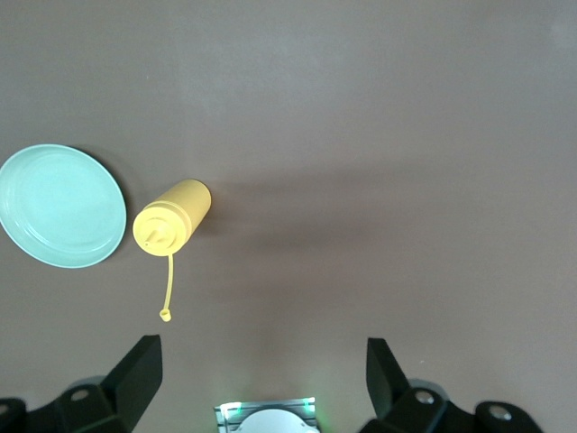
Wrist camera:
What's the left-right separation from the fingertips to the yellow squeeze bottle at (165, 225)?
The off-center distance of the yellow squeeze bottle at (165, 225) from the gripper centerline is 130 mm left.

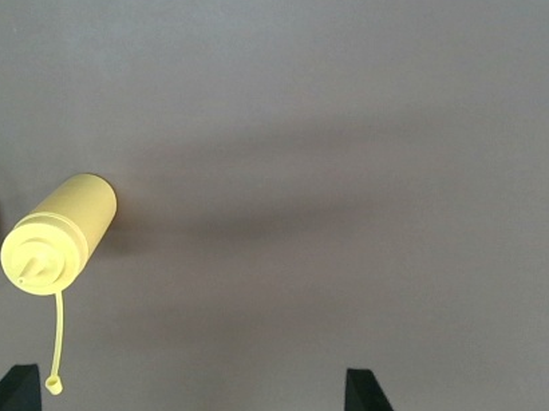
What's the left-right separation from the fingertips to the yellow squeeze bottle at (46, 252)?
The off-center distance of the yellow squeeze bottle at (46, 252) from the gripper centerline is 130 mm left.

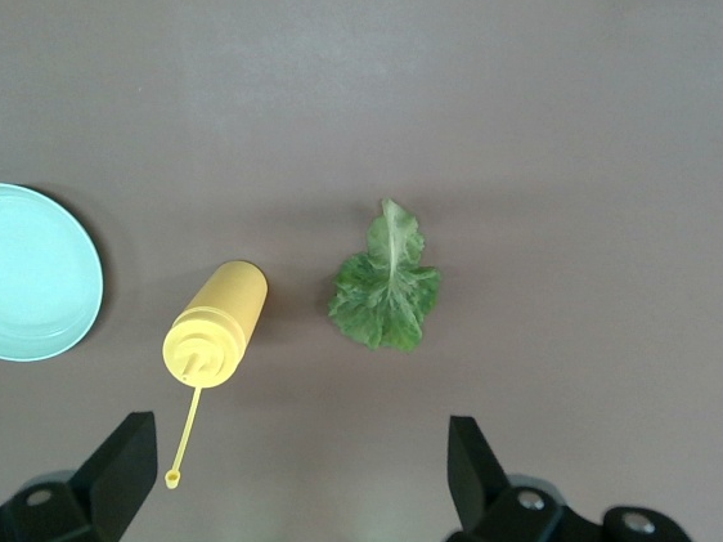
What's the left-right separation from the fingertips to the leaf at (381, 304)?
The off-center distance of the leaf at (381, 304) from the gripper centerline is 60 mm right.

